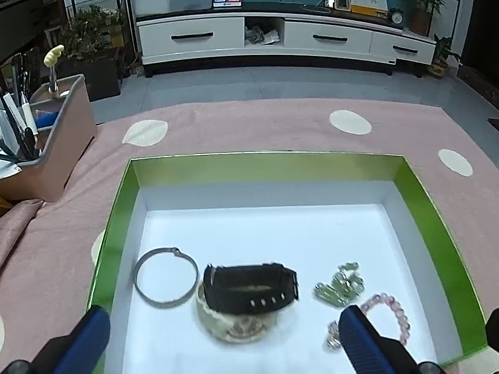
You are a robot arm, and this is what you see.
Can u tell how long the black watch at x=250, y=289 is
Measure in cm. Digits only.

7

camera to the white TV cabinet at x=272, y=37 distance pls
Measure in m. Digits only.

1.55

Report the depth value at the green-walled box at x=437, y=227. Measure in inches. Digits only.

8

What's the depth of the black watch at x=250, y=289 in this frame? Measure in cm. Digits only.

19

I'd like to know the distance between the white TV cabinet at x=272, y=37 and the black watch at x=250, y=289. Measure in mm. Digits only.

1820

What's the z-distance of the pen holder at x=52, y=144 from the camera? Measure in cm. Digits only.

32

